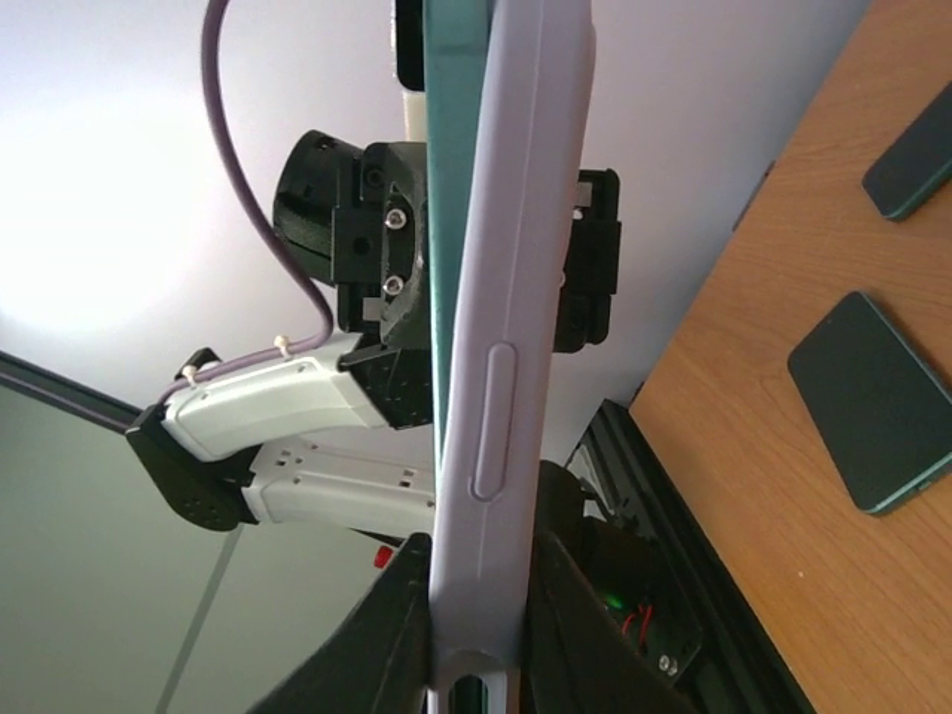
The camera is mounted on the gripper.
gripper advance to level with the phone at <878, 402>: 20.9cm
TCP lateral offset to the phone at <878, 402>: 22.3cm right
